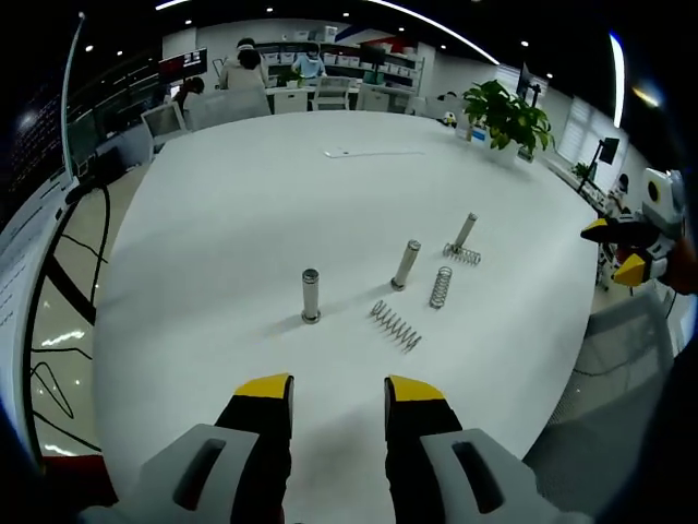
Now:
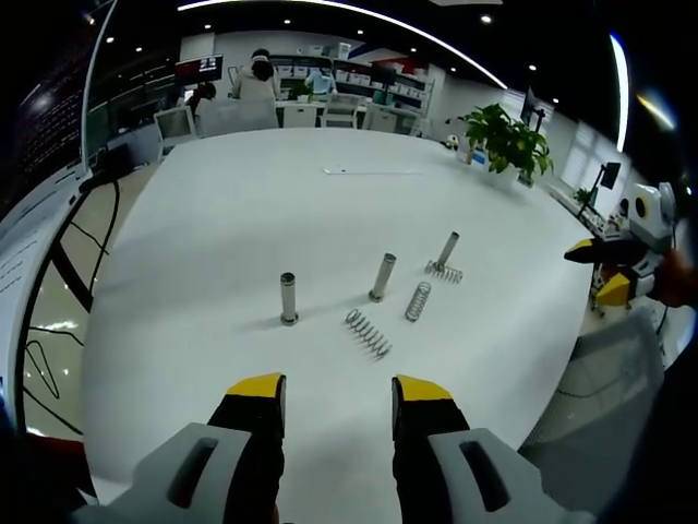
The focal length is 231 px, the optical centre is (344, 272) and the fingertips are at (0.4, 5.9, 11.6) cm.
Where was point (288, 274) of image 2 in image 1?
[311, 271]
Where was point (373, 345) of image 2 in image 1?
[402, 336]
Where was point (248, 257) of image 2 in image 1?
[257, 253]
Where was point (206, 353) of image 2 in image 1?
[225, 362]
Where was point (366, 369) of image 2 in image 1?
[397, 362]
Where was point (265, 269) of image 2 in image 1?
[277, 265]
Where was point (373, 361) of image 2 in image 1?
[403, 354]
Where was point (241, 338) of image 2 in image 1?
[262, 343]
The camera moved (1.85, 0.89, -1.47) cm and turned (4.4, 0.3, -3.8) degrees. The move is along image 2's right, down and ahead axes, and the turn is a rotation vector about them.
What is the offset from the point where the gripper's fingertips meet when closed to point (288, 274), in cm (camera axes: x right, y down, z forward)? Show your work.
In image 1: (311, 271)
Lens distortion: small
With the camera's turn undone = (311, 271) rotated by (-4.4, -0.3, 3.8) degrees = (309, 287)
Disparity in x = 309 - 288 = 21 px
Pixels from centre = 309 - 344 = -35 px
Depth = (focal length · move right - pixels from centre · move ahead) / disparity = (231 · 1.85 - (-35) · (-1.47)) / 21 = (427.35 - 51.45) / 21 = 375.9 / 21 = 17.9 cm
Right of the camera = (x - centre x) · depth / focal length = (288 - 344) · 17.9 / 231 = -4.3 cm
Down from the camera = (y - centre y) · depth / focal length = (274 - 272) · 17.9 / 231 = 0.2 cm
Offset = (right, down, depth) - fingertips = (-4.3, 0.2, 17.9) - (0.4, 5.9, 11.6) = (-4.7, -5.7, 6.3) cm
Between the fingers? no
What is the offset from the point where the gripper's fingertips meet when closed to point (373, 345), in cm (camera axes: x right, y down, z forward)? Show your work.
In image 1: (402, 336)
Lens distortion: small
With the camera's turn undone = (402, 336) rotated by (-4.4, -0.3, 3.8) degrees = (397, 359)
Disparity in x = 397 - 373 = 24 px
Pixels from centre = 397 - 344 = 53 px
Depth = (focal length · move right - pixels from centre · move ahead) / disparity = (231 · 1.85 - 53 · (-1.47)) / 24 = (427.35 - (-77.91)) / 24 = 505.26 / 24 = 21.1 cm
Right of the camera ≈ 2.8 cm
Down from the camera ≈ 6.9 cm
Offset = (right, down, depth) - fingertips = (2.8, 6.9, 21.1) - (0.4, 5.9, 11.6) = (2.4, 1.0, 9.5) cm
Between the fingers? no
